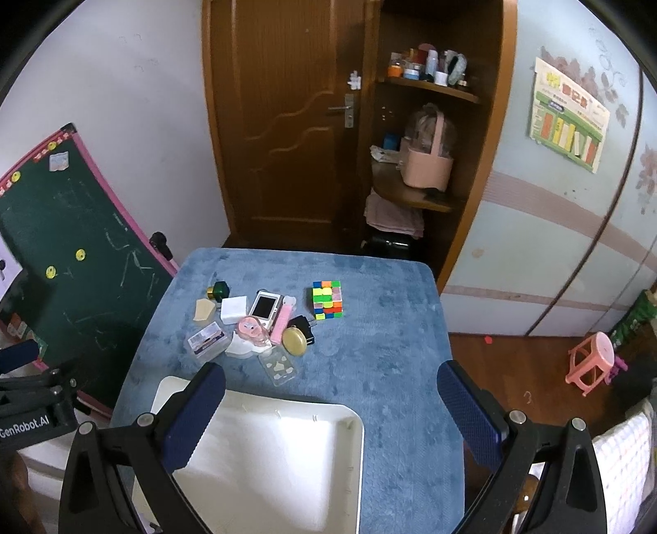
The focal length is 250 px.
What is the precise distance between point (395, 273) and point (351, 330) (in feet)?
0.644

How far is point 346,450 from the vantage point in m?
0.313

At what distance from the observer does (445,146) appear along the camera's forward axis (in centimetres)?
76.6

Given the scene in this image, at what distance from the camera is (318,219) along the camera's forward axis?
160.5cm

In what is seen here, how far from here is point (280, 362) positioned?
0.430 meters

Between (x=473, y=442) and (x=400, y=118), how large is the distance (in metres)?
1.342

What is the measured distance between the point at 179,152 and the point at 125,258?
2.353 feet

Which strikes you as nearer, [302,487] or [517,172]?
[302,487]

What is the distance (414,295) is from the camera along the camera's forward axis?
549 mm

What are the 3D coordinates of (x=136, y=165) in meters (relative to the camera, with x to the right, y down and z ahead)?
(-0.765, -0.429, 0.746)

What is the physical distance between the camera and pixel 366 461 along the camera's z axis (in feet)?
0.987

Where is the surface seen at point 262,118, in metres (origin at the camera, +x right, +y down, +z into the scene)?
(-0.358, -0.817, 1.183)

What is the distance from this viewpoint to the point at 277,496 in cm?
25.4

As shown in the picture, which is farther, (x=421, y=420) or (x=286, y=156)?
(x=286, y=156)

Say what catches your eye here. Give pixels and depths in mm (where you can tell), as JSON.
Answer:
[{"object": "small white-framed screen", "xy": [265, 307], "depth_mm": 496}, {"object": "pink stool", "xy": [592, 361]}, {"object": "round yellow compact", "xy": [294, 342], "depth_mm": 429}, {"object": "colour cube", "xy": [327, 300], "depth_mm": 472}, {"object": "pink basket", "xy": [427, 168], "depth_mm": 822}, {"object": "clear labelled box", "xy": [208, 342]}]

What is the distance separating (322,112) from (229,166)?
25.39 inches

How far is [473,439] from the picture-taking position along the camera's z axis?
0.065 metres

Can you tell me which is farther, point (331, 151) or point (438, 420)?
point (331, 151)
